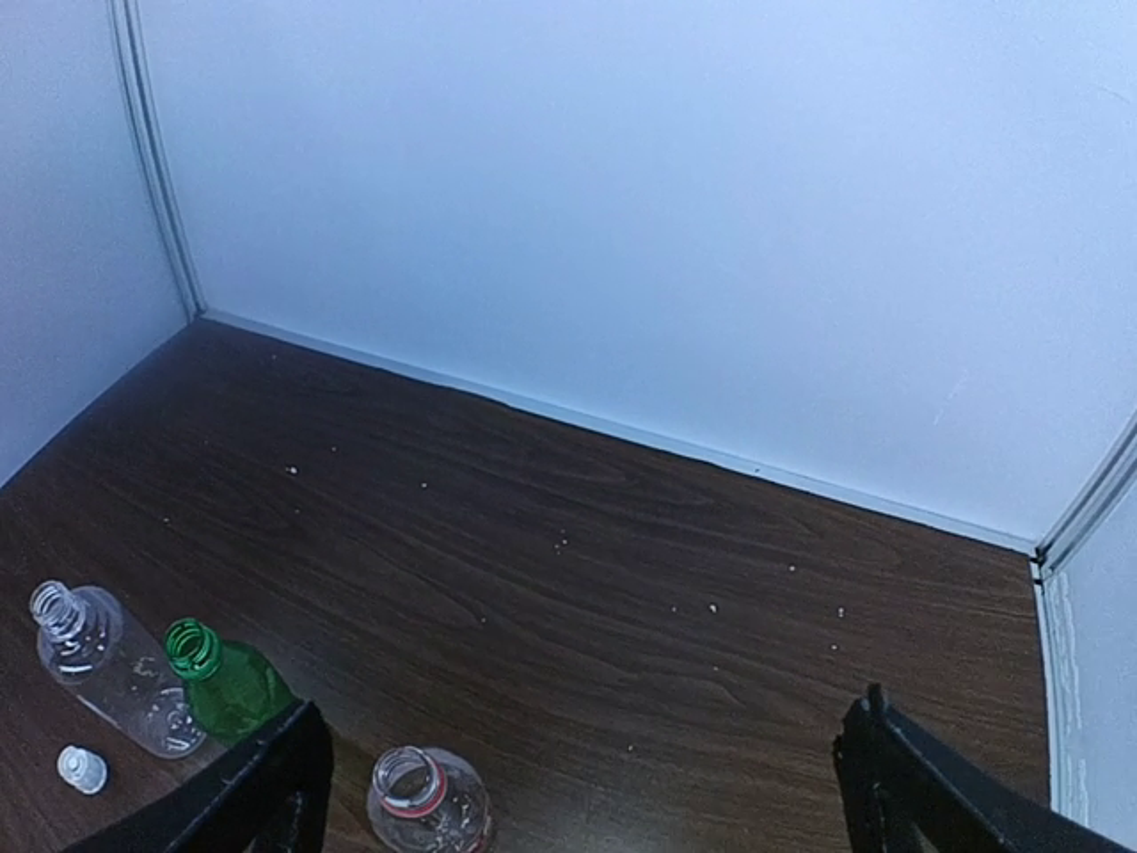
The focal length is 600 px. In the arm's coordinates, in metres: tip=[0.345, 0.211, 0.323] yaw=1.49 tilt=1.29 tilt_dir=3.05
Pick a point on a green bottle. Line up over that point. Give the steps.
Green bottle: at (235, 692)
Going straight down, the gripper lands: below the image
Offset right in the image ≈ -0.181 m
Offset up in the image ≈ 0.078 m
Image right, in the arm's axes = (cos(yaw), sin(yaw)) = (cos(1.49), sin(1.49)) = (0.081, 0.997)
Image up, in the arm's axes = (-sin(yaw), cos(yaw)) = (-0.997, 0.081)
Move = offset right × image right + offset up × image up = -0.181 × (0.081, 0.997) + 0.078 × (-0.997, 0.081) = (-0.092, -0.174) m
Target = tip + move = (0.345, 0.211) + (-0.092, -0.174) = (0.253, 0.037) m
Length of the move = √((-0.092)² + (-0.174)²) = 0.197 m
Already lined up (within 0.02 m)? 0.197 ≥ 0.02, so no
